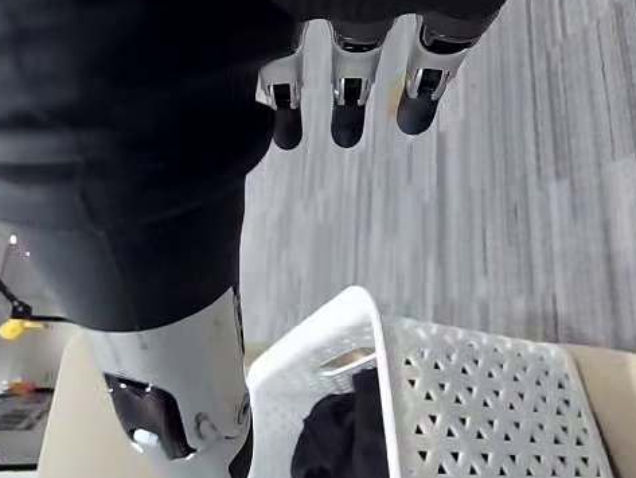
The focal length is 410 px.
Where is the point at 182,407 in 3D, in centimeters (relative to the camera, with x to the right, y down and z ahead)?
(-2.6, 3.2, 7.8)

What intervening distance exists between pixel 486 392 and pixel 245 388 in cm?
15.5

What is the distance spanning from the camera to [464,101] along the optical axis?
3.107 ft

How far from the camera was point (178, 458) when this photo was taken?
8.2 cm

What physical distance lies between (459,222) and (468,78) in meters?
0.334

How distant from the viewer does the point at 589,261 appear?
0.648m

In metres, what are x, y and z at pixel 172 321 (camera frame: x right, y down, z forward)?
(-0.025, 0.014, 0.070)

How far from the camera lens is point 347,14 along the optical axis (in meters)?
0.065

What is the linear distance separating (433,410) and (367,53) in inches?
6.18

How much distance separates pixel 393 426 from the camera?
18.2cm

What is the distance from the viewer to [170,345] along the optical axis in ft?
0.236

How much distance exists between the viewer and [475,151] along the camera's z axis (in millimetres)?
894

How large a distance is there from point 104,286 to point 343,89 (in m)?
0.126

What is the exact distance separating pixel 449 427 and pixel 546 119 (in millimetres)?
724

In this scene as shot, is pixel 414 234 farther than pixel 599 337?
Yes

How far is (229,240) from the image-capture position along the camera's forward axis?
6.8 centimetres

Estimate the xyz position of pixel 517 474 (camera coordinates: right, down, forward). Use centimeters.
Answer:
(9.0, 10.7, 19.0)

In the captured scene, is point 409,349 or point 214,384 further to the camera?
point 409,349

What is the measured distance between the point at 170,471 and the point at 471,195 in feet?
2.915

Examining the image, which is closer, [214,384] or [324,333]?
[214,384]

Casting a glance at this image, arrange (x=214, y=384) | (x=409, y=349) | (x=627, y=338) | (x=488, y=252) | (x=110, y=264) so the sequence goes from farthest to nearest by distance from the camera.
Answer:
(x=488, y=252), (x=627, y=338), (x=409, y=349), (x=214, y=384), (x=110, y=264)

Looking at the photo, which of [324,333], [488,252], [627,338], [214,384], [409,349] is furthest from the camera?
[488,252]

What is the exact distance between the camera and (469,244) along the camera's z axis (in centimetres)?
87.2
